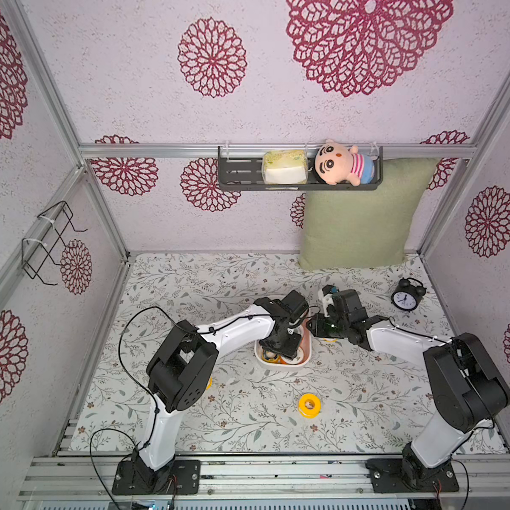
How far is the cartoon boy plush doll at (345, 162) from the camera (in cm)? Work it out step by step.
Edge pixels: (316, 160), (374, 165)
Actual size: about 16.8 cm
Size in the image = sqrt((374 - 316)^2 + (165 - 160)^2) = 58 px
Focal length: about 320 px
Depth = focal length * actual size / size in the image = 320 * 16.8 / 58 = 92.7 cm
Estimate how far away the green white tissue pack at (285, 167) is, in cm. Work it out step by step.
Edge pixels: (262, 167), (308, 167)
Actual size: about 13.1 cm
Size in the image = 308 - 262 = 46 px
Depth = focal length * actual size / size in the image = 320 * 13.1 / 46 = 91.1 cm
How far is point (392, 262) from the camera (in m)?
1.194
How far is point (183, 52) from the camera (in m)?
0.776
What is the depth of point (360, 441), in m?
0.810
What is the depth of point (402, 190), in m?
0.972
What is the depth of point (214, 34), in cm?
75.2
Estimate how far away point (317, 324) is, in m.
0.852
